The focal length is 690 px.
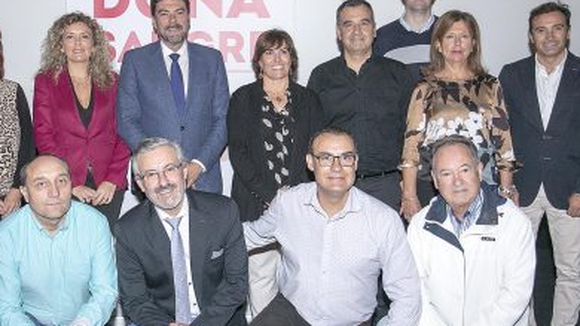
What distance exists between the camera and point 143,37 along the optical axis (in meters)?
4.75

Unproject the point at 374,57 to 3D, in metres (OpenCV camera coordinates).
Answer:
(0.40, -0.51, 3.37)

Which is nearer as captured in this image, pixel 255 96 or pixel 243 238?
pixel 243 238

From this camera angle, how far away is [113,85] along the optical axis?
328cm

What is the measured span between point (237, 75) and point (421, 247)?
2.56 m

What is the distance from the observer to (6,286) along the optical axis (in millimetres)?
2484

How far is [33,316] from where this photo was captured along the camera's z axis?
261 centimetres

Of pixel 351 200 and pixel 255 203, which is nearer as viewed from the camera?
pixel 351 200

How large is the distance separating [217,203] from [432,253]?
2.77 feet

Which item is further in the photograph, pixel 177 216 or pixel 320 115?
pixel 320 115

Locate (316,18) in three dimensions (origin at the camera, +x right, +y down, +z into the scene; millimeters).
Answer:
(179, -1025, 4933)

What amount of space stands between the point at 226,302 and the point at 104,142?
106 centimetres

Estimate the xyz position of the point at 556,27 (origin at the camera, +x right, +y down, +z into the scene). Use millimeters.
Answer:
(1209, -617, 3267)

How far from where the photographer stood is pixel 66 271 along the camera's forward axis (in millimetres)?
2555

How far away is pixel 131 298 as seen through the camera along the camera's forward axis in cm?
261

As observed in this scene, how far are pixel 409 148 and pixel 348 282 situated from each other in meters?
0.76

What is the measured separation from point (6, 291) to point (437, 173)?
1.66 meters

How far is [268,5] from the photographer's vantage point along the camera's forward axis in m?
4.85

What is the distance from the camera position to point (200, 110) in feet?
11.0

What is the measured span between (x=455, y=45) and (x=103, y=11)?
2635 mm

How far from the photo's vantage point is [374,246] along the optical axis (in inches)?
104
